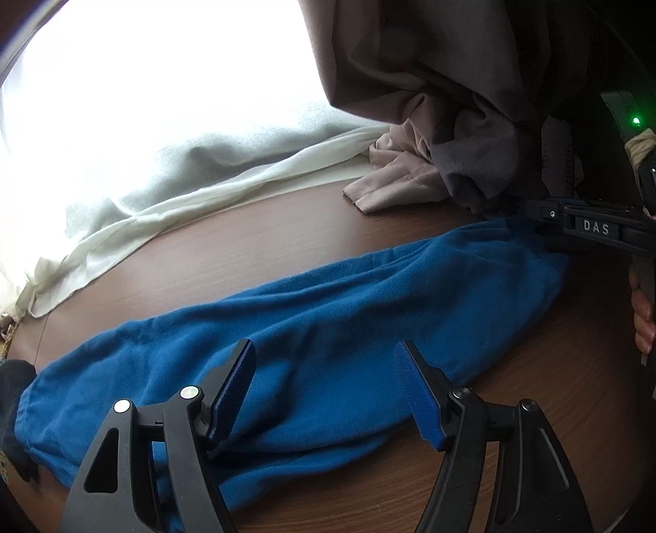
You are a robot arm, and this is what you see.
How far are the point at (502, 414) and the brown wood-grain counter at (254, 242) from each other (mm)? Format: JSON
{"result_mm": 262}
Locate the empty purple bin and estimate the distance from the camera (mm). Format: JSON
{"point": null, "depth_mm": null}
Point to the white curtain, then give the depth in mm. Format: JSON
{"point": [164, 197], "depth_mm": 335}
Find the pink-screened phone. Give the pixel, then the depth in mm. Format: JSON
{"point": null, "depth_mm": null}
